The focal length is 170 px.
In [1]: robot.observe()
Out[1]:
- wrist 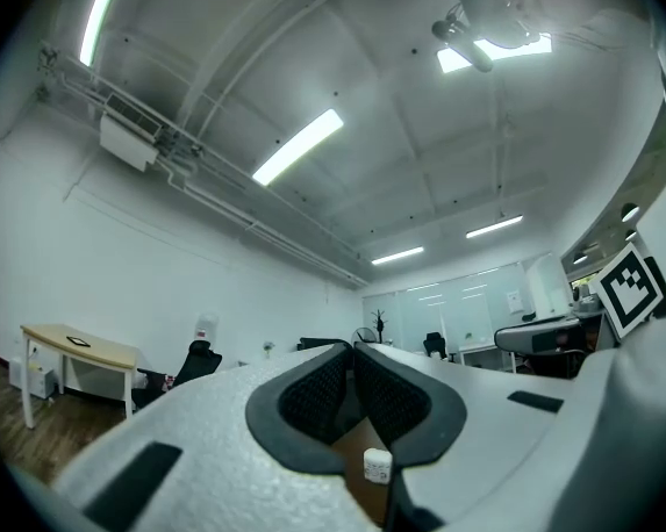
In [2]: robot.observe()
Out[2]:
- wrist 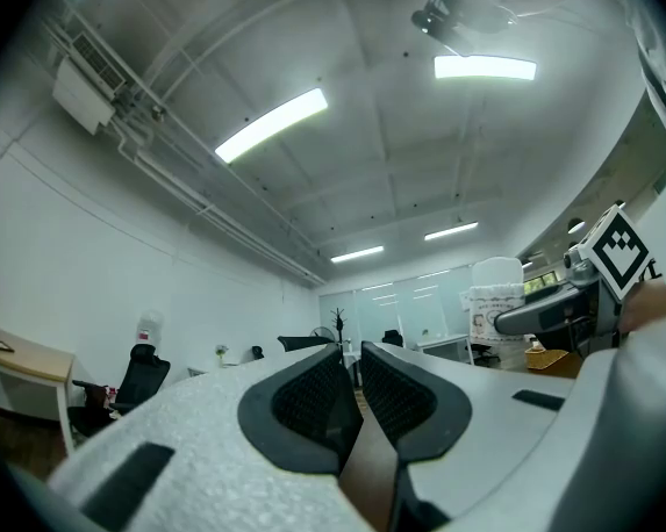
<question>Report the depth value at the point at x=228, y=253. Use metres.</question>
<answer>The distance between the lens and the point at x=228, y=253 is 2.78 m.</answer>
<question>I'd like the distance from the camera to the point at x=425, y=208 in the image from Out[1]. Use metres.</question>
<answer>The point at x=425, y=208 in the image from Out[1] appears at a camera distance of 3.49 m.</answer>
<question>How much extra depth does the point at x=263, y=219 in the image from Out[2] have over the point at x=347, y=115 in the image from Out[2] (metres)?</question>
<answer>The depth of the point at x=263, y=219 in the image from Out[2] exceeds that of the point at x=347, y=115 in the image from Out[2] by 1.58 m.</answer>
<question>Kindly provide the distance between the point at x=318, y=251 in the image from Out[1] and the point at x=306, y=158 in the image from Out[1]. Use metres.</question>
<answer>The segment joining the point at x=318, y=251 in the image from Out[1] and the point at x=306, y=158 in the image from Out[1] has a length of 2.12 m.</answer>
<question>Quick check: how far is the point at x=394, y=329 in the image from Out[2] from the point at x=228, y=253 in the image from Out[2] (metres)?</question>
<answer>From the point at x=394, y=329 in the image from Out[2] to the point at x=228, y=253 in the image from Out[2] it is 3.89 m.</answer>
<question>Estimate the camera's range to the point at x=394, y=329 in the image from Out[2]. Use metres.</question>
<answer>The point at x=394, y=329 in the image from Out[2] appears at a camera distance of 4.00 m.</answer>
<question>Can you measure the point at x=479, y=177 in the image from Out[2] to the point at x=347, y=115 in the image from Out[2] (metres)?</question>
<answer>Straight-line distance, the point at x=479, y=177 in the image from Out[2] to the point at x=347, y=115 in the image from Out[2]: 3.14 m.</answer>
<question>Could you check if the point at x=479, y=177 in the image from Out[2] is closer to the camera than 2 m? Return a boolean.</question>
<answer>False</answer>
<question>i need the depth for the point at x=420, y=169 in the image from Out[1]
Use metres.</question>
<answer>The distance from the camera to the point at x=420, y=169 in the image from Out[1] comes out to 2.40 m.</answer>
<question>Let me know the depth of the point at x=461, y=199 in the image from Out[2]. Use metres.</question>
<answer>From where the picture was taken, the point at x=461, y=199 in the image from Out[2] is about 3.38 m away.</answer>
